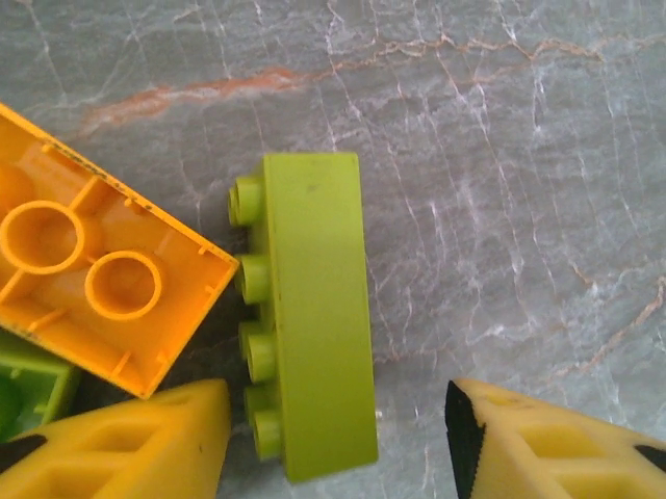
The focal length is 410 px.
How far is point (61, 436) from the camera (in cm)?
6.8
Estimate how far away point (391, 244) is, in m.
0.119
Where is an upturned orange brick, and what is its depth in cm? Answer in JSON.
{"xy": [93, 281], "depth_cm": 7.3}
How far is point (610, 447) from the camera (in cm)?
6.1
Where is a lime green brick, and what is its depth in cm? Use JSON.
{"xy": [312, 313], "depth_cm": 7.8}
